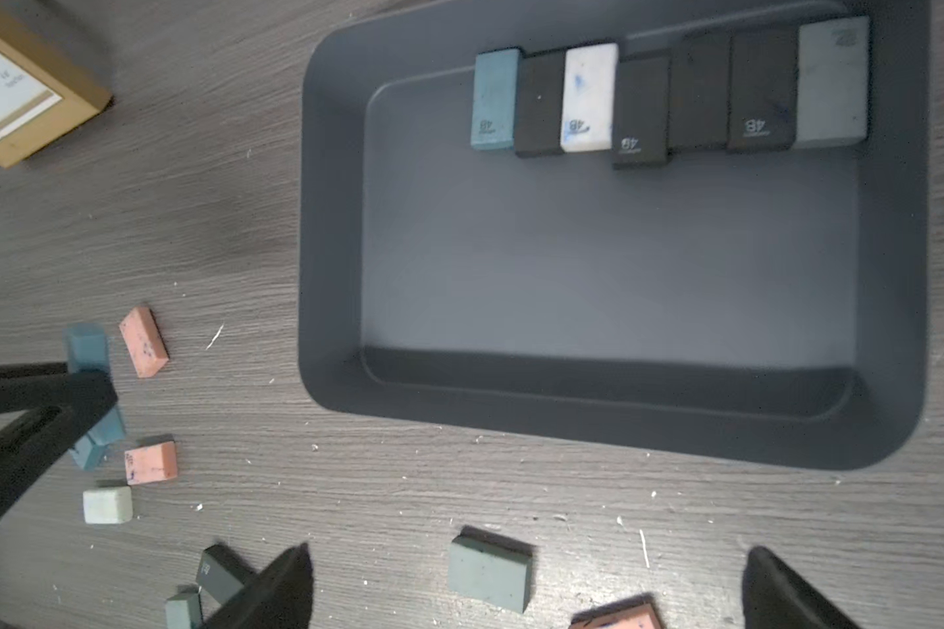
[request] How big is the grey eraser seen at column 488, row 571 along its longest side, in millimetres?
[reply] 45 mm
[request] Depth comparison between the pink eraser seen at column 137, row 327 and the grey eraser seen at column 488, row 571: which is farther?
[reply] the pink eraser
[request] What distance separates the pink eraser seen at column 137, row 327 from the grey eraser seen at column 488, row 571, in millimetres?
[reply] 317 mm
